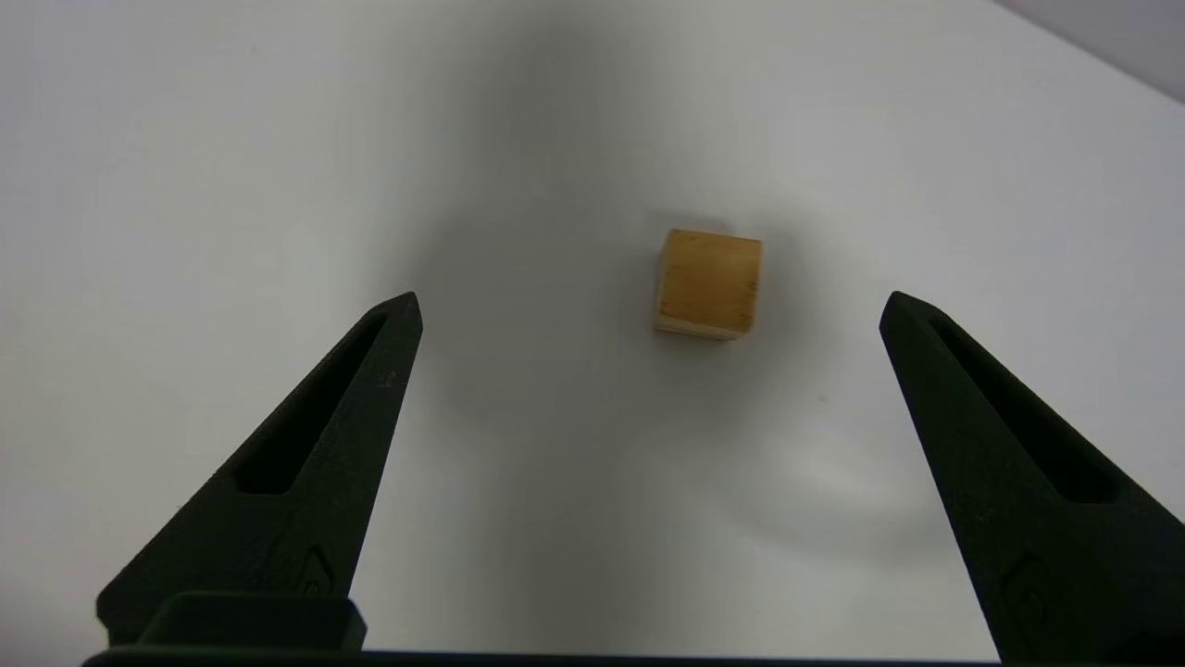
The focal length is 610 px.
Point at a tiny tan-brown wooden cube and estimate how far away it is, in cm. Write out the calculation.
Location: (707, 282)
Opposite edges: (658, 278), (757, 291)
Apparent size = sqrt((757 - 658)^2 + (291 - 278)^2) = 100 px
Actual size ≈ 2.9 cm
Distance from the camera = focal length * actual size / apparent size = 610 * 2.9 / 100 = 17.7 cm
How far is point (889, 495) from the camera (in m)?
0.197
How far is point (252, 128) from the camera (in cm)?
20.3
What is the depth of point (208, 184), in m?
0.197
